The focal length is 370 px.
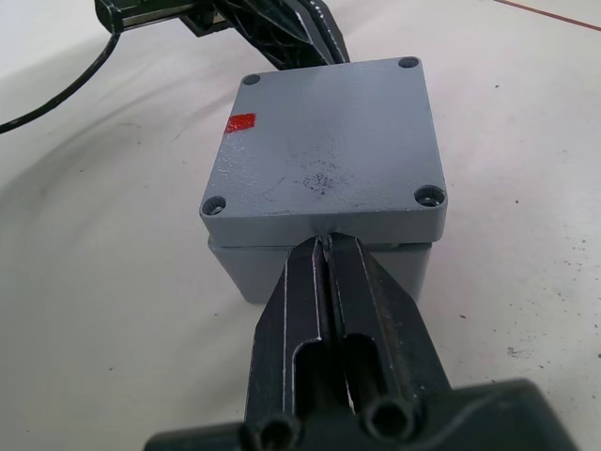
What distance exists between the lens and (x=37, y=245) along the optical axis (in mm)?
194

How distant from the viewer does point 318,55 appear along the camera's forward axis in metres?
0.155

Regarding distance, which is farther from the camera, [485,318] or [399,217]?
[485,318]

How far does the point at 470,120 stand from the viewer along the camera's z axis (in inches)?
7.84

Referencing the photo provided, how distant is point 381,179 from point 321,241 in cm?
2.4

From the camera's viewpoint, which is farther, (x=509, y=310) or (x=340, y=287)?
(x=509, y=310)

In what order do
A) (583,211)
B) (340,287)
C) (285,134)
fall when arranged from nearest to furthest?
(340,287) < (285,134) < (583,211)

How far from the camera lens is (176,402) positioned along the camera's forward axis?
137 millimetres

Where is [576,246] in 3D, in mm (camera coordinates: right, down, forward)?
(112, 9, 148)

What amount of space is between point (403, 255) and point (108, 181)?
18.4 centimetres

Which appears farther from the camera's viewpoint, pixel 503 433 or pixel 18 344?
pixel 18 344

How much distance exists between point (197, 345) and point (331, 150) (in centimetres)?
9.6

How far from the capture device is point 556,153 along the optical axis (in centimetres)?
18.2

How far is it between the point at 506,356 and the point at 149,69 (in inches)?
11.64

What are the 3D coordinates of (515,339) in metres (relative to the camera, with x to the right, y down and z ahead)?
(0.074, 0.041, 0.127)

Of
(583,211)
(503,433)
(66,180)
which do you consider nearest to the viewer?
(503,433)

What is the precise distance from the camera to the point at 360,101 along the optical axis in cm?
12.5

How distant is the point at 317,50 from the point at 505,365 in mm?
140

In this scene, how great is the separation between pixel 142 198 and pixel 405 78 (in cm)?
15.1

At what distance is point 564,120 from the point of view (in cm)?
19.6

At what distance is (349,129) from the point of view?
0.381 feet

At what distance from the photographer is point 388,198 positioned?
9.5 centimetres

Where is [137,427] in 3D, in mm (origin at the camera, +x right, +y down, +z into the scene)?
(-61, 75, 134)
